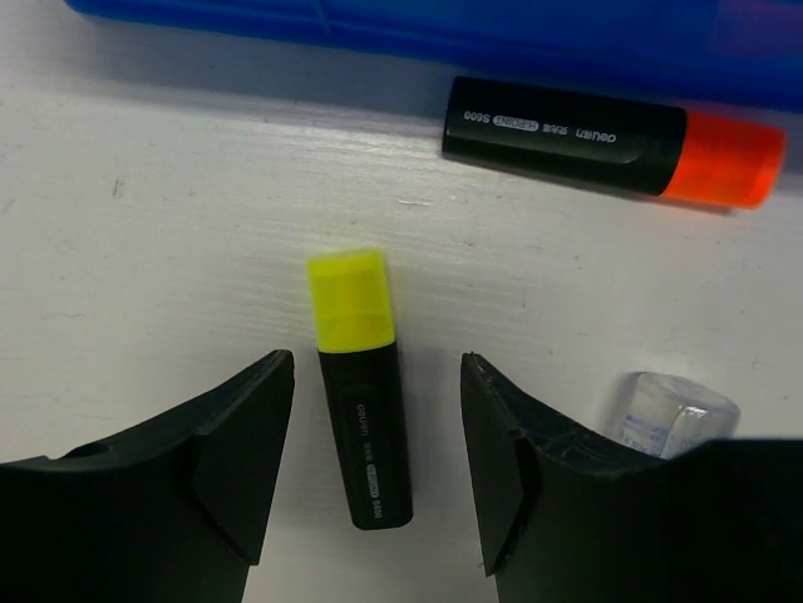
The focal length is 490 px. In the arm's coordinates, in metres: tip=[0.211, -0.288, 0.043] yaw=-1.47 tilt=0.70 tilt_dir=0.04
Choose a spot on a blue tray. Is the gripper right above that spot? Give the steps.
Blue tray: at (502, 30)
Where the gripper would land: (374, 347)
Offset right in the picture ≈ 0.033 m
Offset up in the picture ≈ 0.089 m
Picture right, in the arm's axes = (cos(yaw), sin(yaw)) = (cos(-1.47), sin(-1.47)) = (0.101, -0.995)
Picture up, in the arm's axes = (-sin(yaw), cos(yaw)) = (0.995, 0.101)
Move = offset right × picture right + offset up × picture up = 0.033 × (0.101, -0.995) + 0.089 × (0.995, 0.101) = (0.092, -0.024) m
Goal = tip + move = (0.211, -0.288) + (0.092, -0.024) = (0.303, -0.312) m
Length of the move = √(0.092² + (-0.024)²) = 0.095 m
Lined up (within 0.02 m)? 0.095 ≥ 0.02, so no
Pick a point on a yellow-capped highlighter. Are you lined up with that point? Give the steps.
Yellow-capped highlighter: at (358, 378)
Where the gripper would land: (374, 347)
Offset right in the picture ≈ -0.005 m
Offset up in the picture ≈ -0.012 m
Picture right, in the arm's axes = (cos(yaw), sin(yaw)) = (cos(-1.47), sin(-1.47)) = (0.101, -0.995)
Picture up, in the arm's axes = (-sin(yaw), cos(yaw)) = (0.995, 0.101)
Move = offset right × picture right + offset up × picture up = -0.005 × (0.101, -0.995) + (-0.012) × (0.995, 0.101) = (-0.012, 0.004) m
Goal = tip + move = (0.211, -0.288) + (-0.012, 0.004) = (0.199, -0.284) m
Length of the move = √((-0.012)² + 0.004²) = 0.013 m
Lined up (within 0.02 m)? 0.013 < 0.02, so yes
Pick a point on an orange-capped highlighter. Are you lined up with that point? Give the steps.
Orange-capped highlighter: at (615, 141)
Where the gripper would land: (374, 347)
Offset right in the picture ≈ 0.075 m
Offset up in the picture ≈ 0.066 m
Picture right, in the arm's axes = (cos(yaw), sin(yaw)) = (cos(-1.47), sin(-1.47)) = (0.101, -0.995)
Picture up, in the arm's axes = (-sin(yaw), cos(yaw)) = (0.995, 0.101)
Move = offset right × picture right + offset up × picture up = 0.075 × (0.101, -0.995) + 0.066 × (0.995, 0.101) = (0.073, -0.068) m
Goal = tip + move = (0.211, -0.288) + (0.073, -0.068) = (0.284, -0.356) m
Length of the move = √(0.073² + (-0.068)²) = 0.100 m
Lined up (within 0.02 m)? 0.100 ≥ 0.02, so no
